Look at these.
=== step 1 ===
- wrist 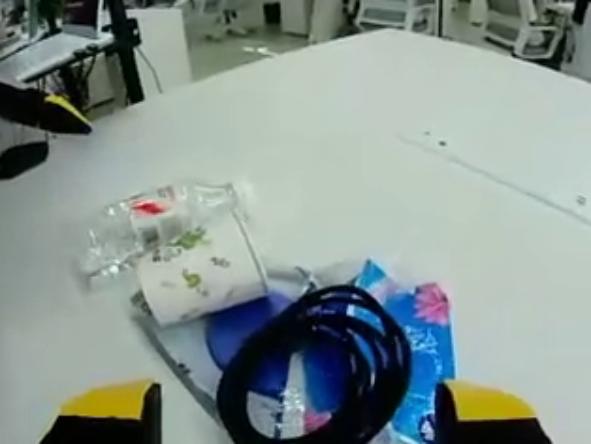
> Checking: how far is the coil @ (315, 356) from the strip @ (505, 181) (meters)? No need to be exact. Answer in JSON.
{"estimate_m": 0.32}
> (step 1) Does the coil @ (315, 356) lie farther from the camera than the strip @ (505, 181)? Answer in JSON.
{"estimate": false}
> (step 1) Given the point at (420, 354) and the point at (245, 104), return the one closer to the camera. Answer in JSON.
{"estimate": "point at (420, 354)"}
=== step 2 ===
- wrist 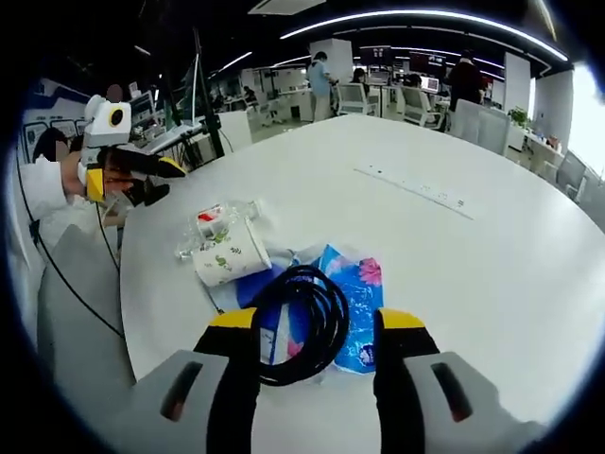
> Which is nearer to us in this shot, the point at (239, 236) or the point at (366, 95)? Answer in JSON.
{"estimate": "point at (239, 236)"}
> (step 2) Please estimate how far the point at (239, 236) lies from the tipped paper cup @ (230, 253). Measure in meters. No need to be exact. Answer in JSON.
{"estimate_m": 0.02}
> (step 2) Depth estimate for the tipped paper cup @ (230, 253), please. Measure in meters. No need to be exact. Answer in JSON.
{"estimate_m": 0.20}
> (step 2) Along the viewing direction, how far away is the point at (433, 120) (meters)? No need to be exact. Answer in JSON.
{"estimate_m": 2.14}
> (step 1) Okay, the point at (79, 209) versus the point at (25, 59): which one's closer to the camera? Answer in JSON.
{"estimate": "point at (79, 209)"}
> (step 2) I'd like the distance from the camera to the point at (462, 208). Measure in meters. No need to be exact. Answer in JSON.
{"estimate_m": 0.31}
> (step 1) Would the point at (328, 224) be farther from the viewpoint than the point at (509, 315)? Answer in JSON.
{"estimate": true}
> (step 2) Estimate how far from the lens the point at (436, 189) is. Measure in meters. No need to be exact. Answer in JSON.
{"estimate_m": 0.36}
